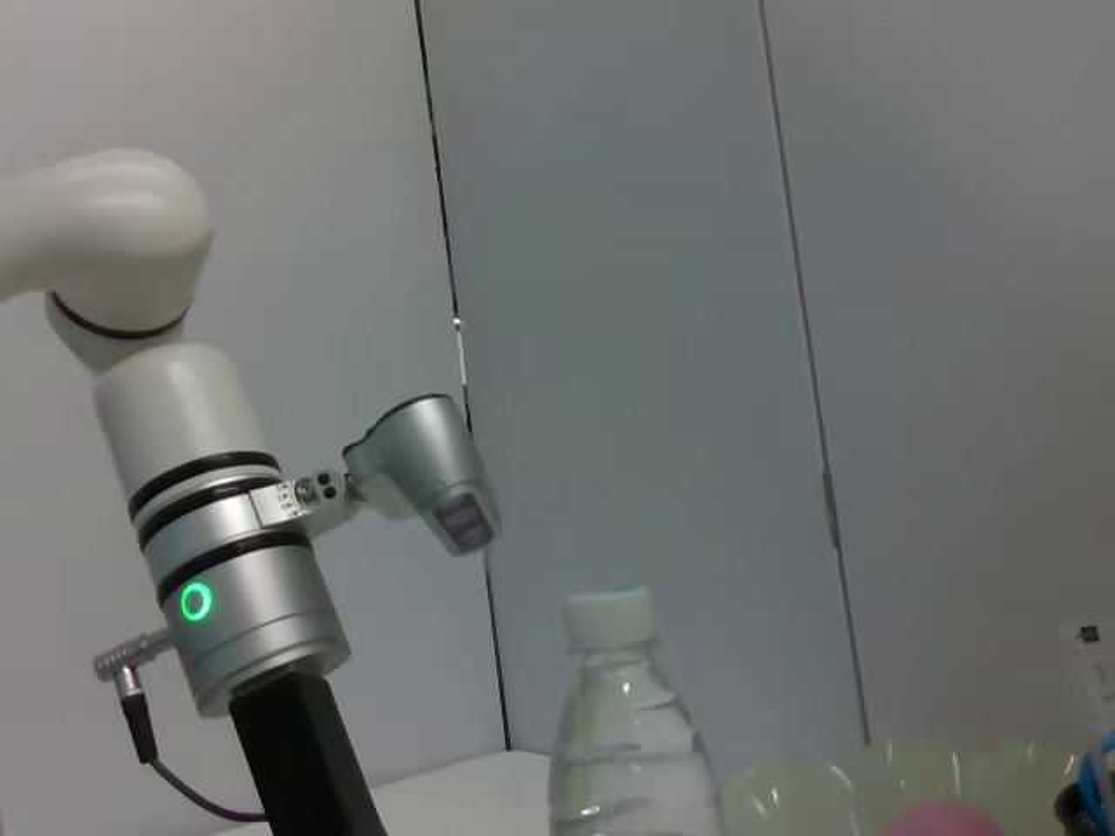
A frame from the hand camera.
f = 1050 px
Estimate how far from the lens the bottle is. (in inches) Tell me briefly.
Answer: The bottle appears at a camera distance of 14 inches.
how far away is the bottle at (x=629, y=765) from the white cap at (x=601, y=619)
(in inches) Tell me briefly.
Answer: As the crow flies, the white cap at (x=601, y=619) to the bottle at (x=629, y=765) is 2 inches.
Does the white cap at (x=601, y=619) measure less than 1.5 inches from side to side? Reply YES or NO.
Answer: YES
